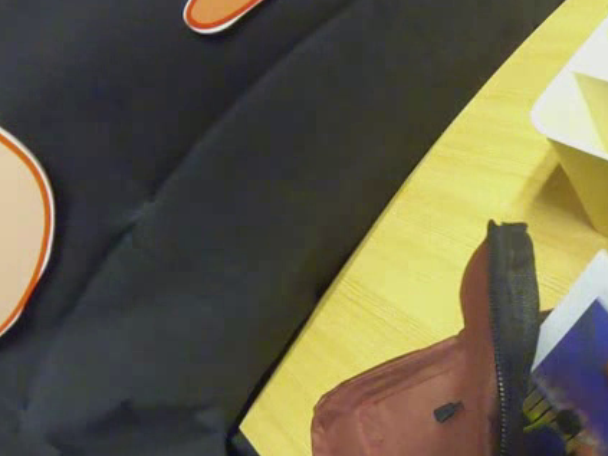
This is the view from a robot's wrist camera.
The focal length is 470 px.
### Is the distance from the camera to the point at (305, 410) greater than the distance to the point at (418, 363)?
Yes

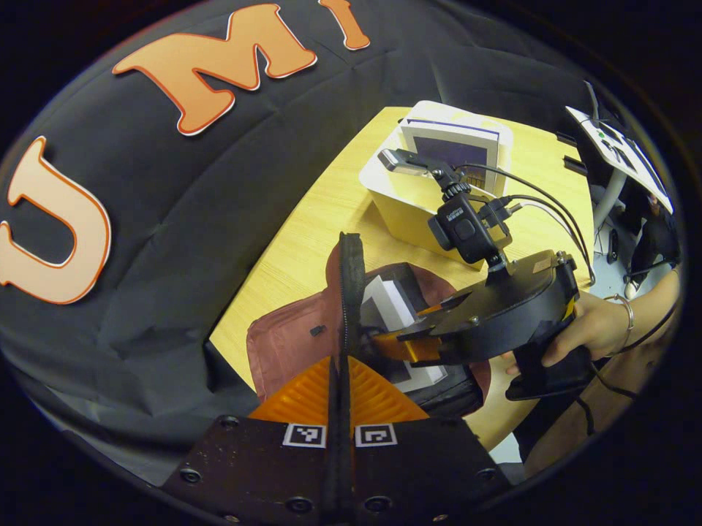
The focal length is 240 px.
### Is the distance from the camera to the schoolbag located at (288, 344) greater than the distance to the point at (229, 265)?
No

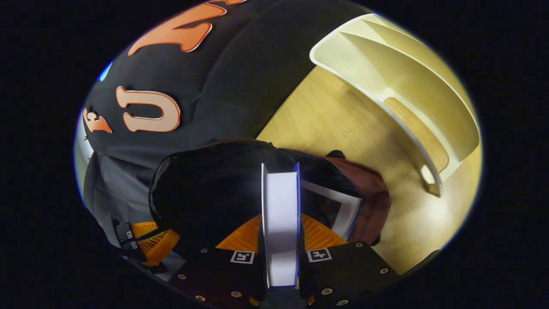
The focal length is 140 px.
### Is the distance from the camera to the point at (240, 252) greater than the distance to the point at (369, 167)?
No

